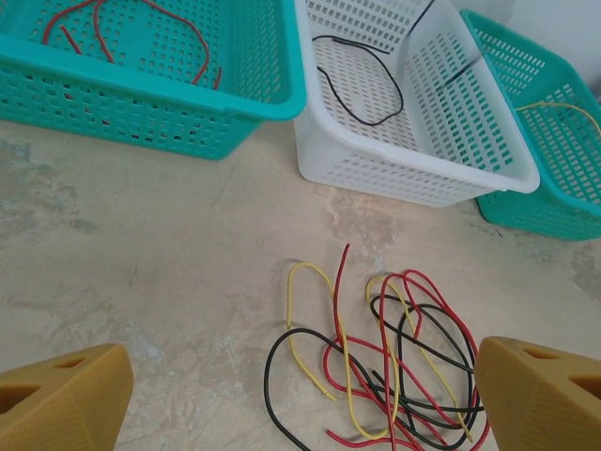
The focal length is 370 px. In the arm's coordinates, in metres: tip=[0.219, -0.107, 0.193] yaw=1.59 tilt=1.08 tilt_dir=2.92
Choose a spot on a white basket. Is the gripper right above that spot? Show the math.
White basket: at (454, 147)
Where the gripper would land: (179, 416)
Gap right in the picture ~ 0.273 m
Gap up in the picture ~ 0.306 m
Picture right, in the arm's axes = (cos(yaw), sin(yaw)) = (cos(1.59), sin(1.59)) = (-0.019, 1.000)
Picture up, in the arm's axes = (-sin(yaw), cos(yaw)) = (-1.000, -0.019)
Move = gap right * picture right + gap up * picture up = 0.273 * (-0.019, 1.000) + 0.306 * (-1.000, -0.019) = (-0.311, 0.267) m
Target = tip + move = (0.219, -0.107) + (-0.311, 0.267) = (-0.092, 0.160) m
Distance to move = sqrt((-0.311)**2 + 0.267**2) = 0.410 m
Lined up (within 0.02 m)? 0.410 >= 0.02, so no
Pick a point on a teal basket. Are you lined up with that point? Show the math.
Teal basket: at (141, 101)
Where the gripper would land: (179, 416)
Gap right in the picture ~ -0.071 m
Gap up in the picture ~ 0.180 m
Picture right, in the arm's axes = (cos(yaw), sin(yaw)) = (cos(1.59), sin(1.59)) = (-0.019, 1.000)
Picture up, in the arm's axes = (-sin(yaw), cos(yaw)) = (-1.000, -0.019)
Move = gap right * picture right + gap up * picture up = -0.071 * (-0.019, 1.000) + 0.180 * (-1.000, -0.019) = (-0.179, -0.074) m
Target = tip + move = (0.219, -0.107) + (-0.179, -0.074) = (0.040, -0.181) m
Distance to move = sqrt((-0.179)**2 + (-0.074)**2) = 0.194 m
Lined up (within 0.02 m)? 0.194 >= 0.02, so no
